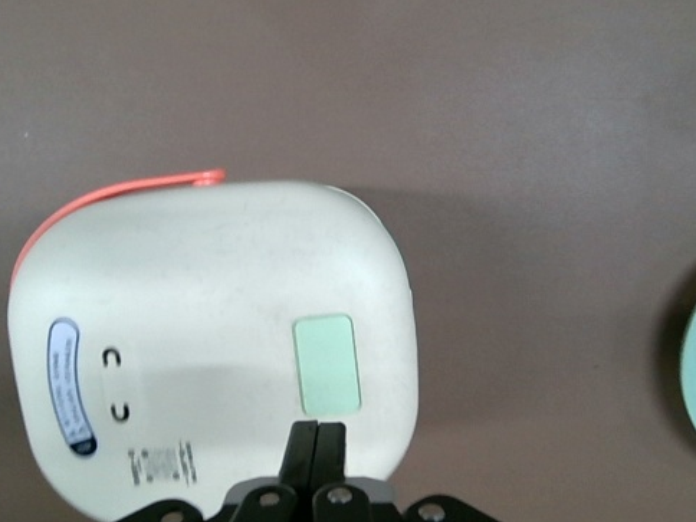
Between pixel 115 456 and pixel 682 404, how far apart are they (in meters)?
0.399

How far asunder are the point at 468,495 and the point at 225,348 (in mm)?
289

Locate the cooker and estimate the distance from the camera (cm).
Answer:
[209,334], 23.9 cm

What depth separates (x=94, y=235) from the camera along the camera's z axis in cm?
24.4

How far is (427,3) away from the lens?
38.9 centimetres

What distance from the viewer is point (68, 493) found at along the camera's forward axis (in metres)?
0.259

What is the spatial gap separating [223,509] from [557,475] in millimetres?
388

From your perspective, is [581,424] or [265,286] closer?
[265,286]

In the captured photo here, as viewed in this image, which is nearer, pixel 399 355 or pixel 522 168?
pixel 399 355

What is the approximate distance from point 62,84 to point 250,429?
314 millimetres

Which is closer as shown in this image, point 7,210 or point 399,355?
point 399,355

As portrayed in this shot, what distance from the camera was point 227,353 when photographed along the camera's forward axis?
24.0cm

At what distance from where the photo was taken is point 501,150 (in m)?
0.401

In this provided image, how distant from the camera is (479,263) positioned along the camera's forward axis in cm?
41.4

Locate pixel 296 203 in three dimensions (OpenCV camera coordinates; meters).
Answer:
(-0.022, -0.026, 0.246)

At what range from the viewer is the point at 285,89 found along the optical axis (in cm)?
40.3

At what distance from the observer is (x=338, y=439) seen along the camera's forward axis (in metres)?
0.138

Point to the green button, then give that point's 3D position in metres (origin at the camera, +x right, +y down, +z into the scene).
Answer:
[325,365], at (-0.009, 0.045, 0.240)

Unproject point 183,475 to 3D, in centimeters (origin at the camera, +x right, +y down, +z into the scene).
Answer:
(-7.4, 9.6, 25.1)
